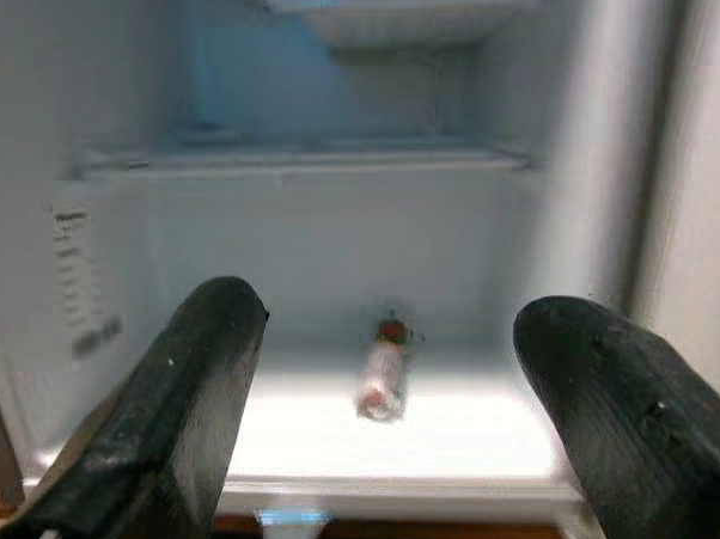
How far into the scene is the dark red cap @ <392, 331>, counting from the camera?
44.1 centimetres

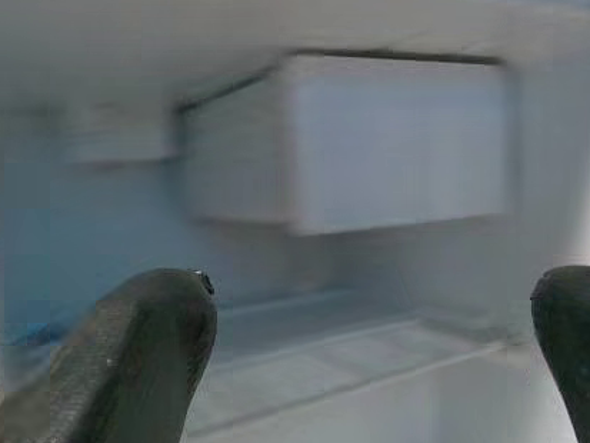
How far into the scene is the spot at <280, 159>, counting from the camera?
34.2 centimetres

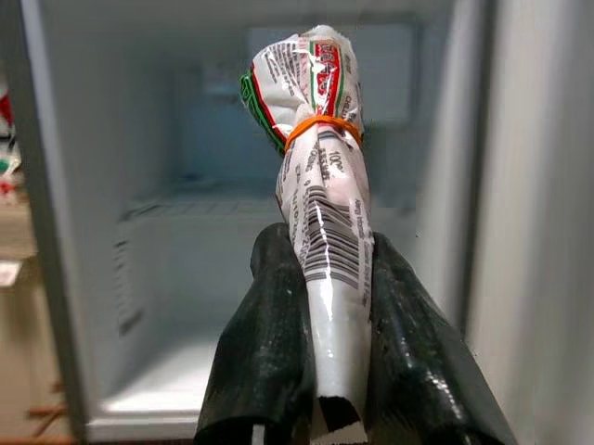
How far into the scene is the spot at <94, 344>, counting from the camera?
36.1 centimetres

